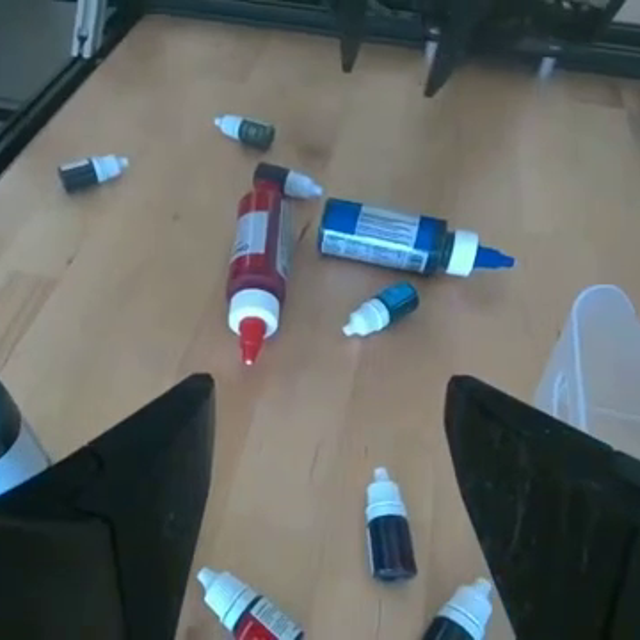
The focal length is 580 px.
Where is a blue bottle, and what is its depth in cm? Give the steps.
Position in the image: (368, 233)
Endpoints: (320, 224), (514, 262)
Apparent size = √((514 - 320)² + (262 - 224)²) = 198 px
True size ≈ 11.8 cm
Depth = focal length · true size / apparent size = 580 · 11.8 / 198 = 34.6 cm
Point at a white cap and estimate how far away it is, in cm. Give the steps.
Position in the image: (463, 256)
Endpoints: (458, 274), (469, 231)
Apparent size = √((469 - 458)² + (274 - 231)²) = 44 px
True size ≈ 2.6 cm
Depth = focal length · true size / apparent size = 580 · 2.6 / 44 = 34.3 cm
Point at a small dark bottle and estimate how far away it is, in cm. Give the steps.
Position in the image: (388, 525)
Endpoints: (377, 468), (395, 580)
Apparent size = √((395 - 377)² + (580 - 468)²) = 113 px
True size ≈ 4.9 cm
Depth = focal length · true size / apparent size = 580 · 4.9 / 113 = 25.2 cm
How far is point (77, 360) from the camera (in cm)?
32.0
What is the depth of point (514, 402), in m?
0.095
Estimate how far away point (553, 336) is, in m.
0.337
